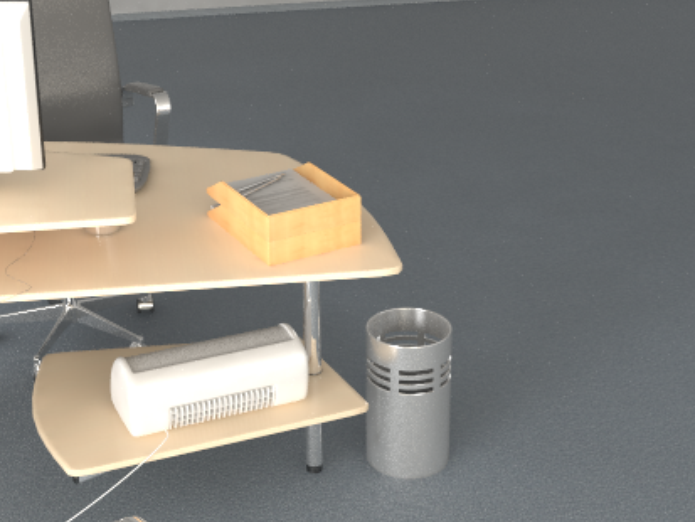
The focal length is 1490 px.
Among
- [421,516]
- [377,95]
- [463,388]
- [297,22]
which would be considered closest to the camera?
[421,516]

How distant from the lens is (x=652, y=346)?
4398 mm

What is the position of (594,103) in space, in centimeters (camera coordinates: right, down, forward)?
(101, -65, 626)

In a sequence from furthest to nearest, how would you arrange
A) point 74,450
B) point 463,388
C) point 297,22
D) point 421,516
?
point 297,22 > point 463,388 > point 421,516 > point 74,450

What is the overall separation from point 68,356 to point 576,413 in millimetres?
1349

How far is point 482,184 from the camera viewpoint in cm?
549

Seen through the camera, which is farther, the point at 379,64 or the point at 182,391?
the point at 379,64

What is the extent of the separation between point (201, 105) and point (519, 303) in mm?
2157

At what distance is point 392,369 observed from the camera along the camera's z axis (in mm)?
3653

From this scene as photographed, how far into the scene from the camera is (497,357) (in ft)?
14.2

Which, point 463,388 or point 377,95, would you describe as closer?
point 463,388

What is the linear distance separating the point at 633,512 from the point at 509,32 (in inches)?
153

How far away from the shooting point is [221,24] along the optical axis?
24.2 feet

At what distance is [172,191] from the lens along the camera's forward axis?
3.55 metres

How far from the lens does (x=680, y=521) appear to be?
11.9 ft

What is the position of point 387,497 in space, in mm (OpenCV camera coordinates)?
(94, 572, 3703)

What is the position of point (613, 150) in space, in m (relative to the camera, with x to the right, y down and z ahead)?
(1.00, -0.42, 5.78)

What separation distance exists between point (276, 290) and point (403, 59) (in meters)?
2.39

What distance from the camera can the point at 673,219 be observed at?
5196 mm

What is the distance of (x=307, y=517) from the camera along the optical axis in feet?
11.9

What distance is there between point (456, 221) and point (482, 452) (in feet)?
4.72

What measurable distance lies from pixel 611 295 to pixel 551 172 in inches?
39.4

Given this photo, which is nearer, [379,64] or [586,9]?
[379,64]
